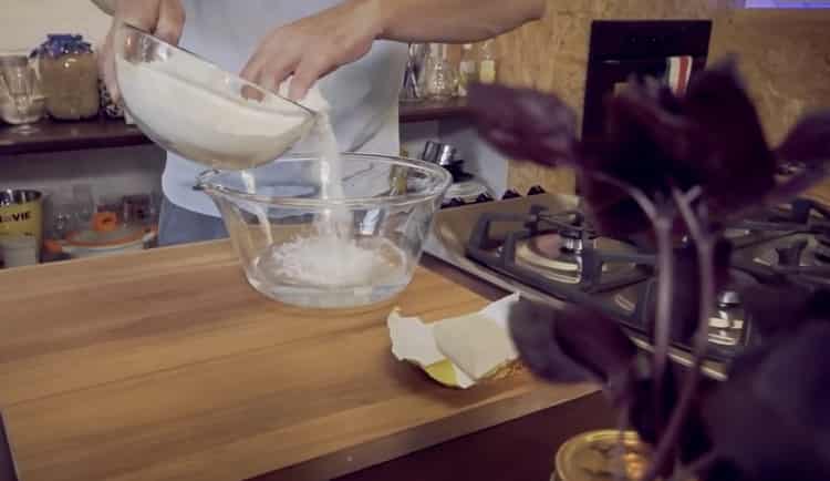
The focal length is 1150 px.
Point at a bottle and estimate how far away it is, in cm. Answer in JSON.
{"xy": [467, 69], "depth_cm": 277.3}
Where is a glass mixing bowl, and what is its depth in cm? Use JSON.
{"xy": [330, 227], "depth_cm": 124.6}
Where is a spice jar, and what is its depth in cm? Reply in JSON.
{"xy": [69, 77], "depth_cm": 219.1}
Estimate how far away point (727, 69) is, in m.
0.65
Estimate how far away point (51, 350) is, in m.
1.10
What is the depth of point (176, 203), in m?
1.69
